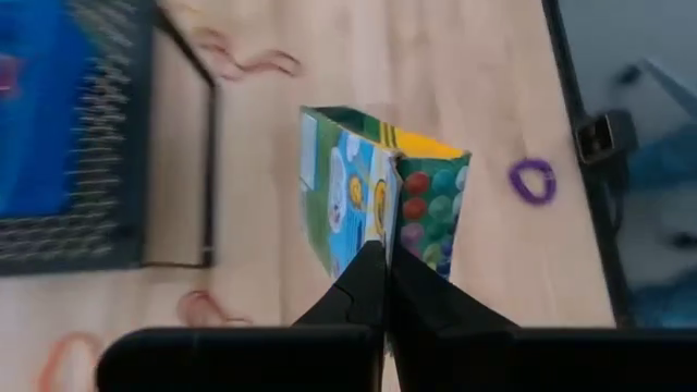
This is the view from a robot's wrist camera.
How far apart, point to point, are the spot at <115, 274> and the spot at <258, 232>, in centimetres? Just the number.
15.3
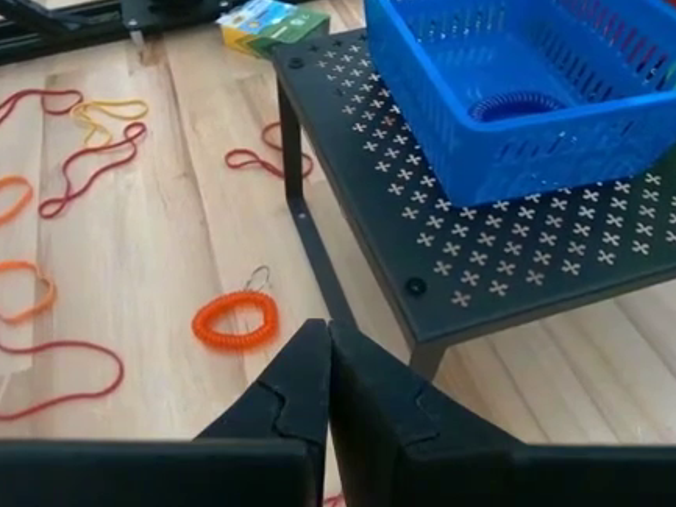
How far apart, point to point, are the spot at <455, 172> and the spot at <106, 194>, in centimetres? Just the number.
32.7
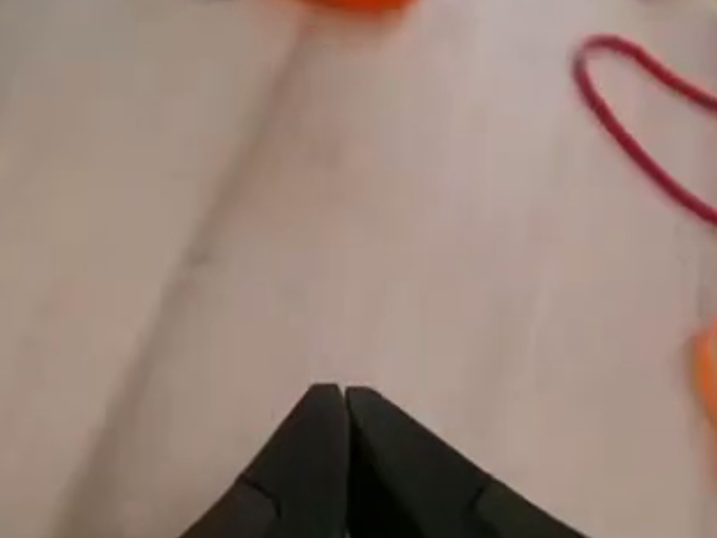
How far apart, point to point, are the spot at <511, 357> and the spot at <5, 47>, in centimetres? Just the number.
13.2
